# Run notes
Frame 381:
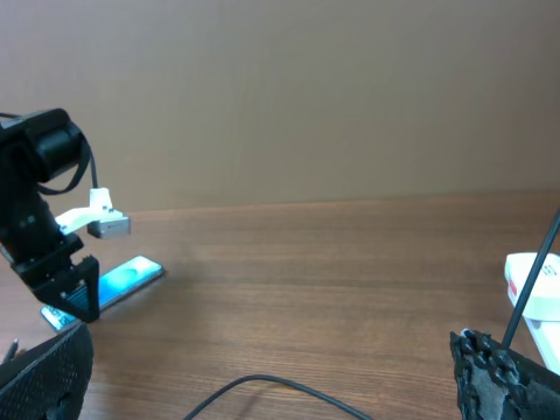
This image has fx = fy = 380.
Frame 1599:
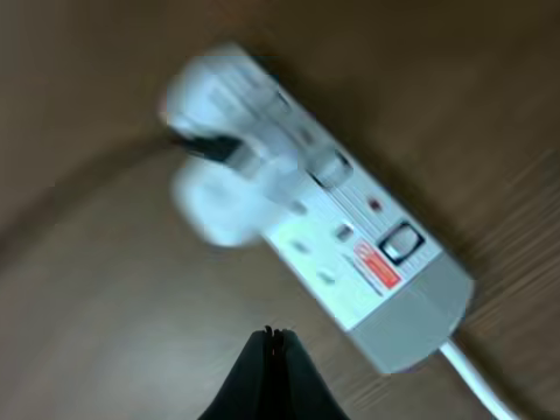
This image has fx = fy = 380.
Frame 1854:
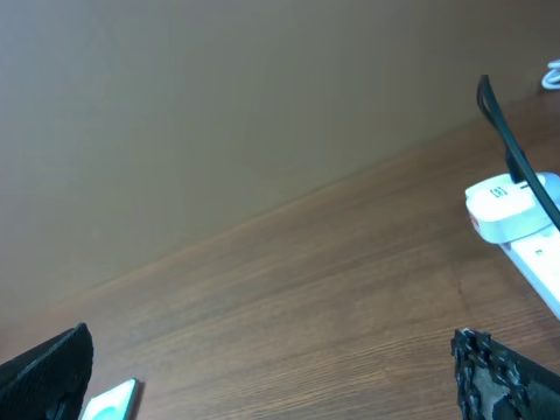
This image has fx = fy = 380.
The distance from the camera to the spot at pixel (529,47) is 0.526 m.
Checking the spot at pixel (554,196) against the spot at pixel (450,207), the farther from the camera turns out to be the spot at pixel (450,207).
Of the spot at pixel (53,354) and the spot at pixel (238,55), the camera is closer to the spot at pixel (53,354).
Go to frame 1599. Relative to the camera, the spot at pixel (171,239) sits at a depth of 0.258 m.
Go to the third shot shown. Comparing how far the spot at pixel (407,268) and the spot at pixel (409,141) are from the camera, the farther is the spot at pixel (409,141).
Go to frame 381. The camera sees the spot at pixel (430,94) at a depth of 0.536 m.
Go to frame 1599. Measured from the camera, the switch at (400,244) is 0.182 m away.
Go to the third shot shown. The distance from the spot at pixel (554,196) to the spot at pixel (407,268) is 0.137 m.
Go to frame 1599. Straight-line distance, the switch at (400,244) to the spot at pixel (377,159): 0.051 m.
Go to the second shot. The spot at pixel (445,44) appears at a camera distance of 0.193 m.
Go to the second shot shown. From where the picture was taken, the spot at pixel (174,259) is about 0.258 m away.
